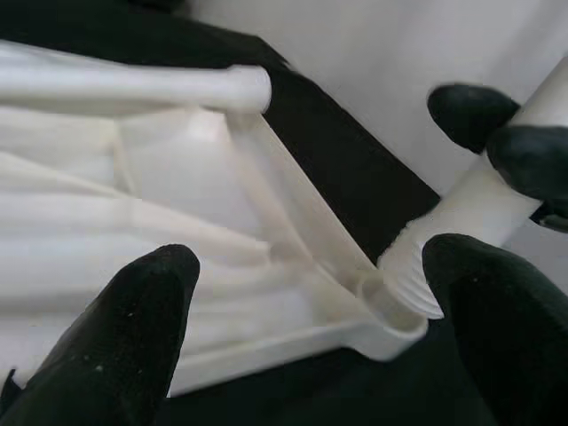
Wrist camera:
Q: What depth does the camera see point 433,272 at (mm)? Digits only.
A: 95
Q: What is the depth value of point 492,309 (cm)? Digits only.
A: 7.2
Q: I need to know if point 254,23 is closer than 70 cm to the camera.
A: no
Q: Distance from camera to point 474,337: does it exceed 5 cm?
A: yes
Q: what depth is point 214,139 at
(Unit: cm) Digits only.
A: 35.2
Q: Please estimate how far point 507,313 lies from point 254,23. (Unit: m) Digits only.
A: 0.911
